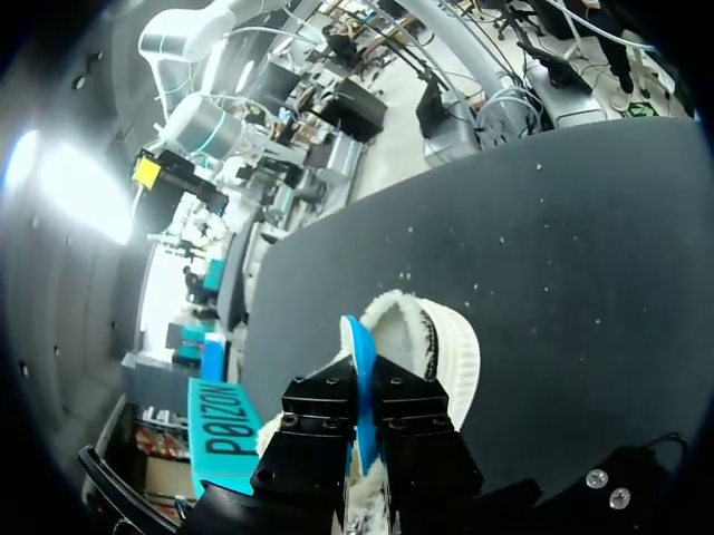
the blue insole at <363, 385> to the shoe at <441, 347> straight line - 44 millimetres
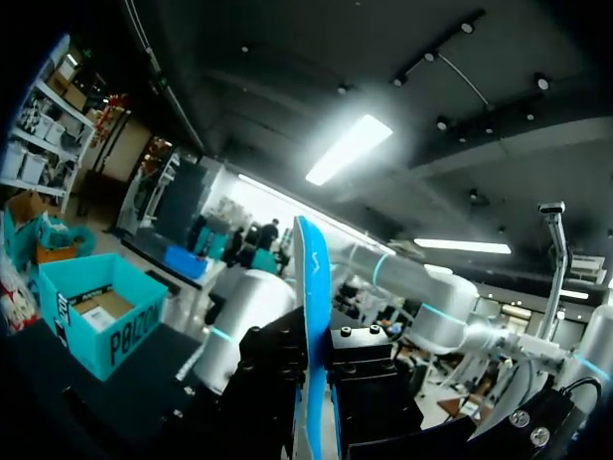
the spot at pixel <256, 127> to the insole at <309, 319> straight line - 4089 millimetres
